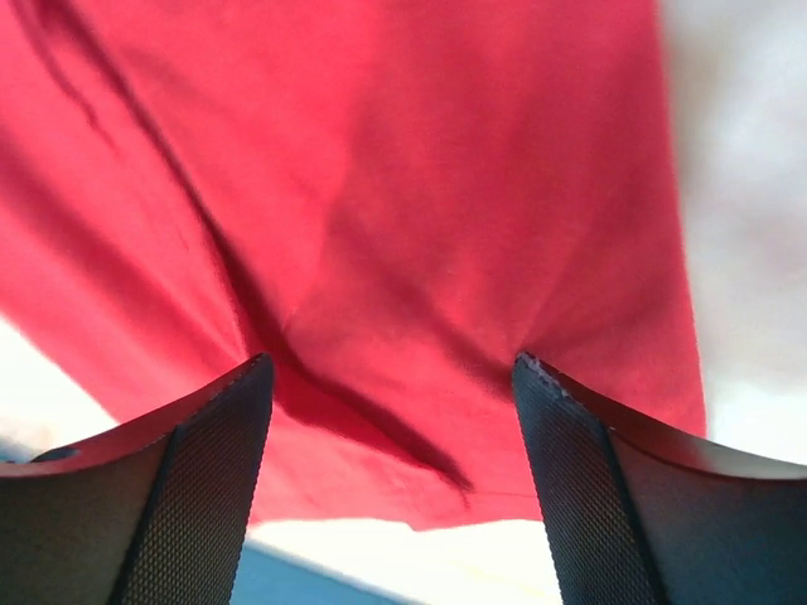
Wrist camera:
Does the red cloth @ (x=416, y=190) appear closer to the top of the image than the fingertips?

Yes.

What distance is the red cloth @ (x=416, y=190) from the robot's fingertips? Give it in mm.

55 millimetres.

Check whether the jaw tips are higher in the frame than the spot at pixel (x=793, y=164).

No.

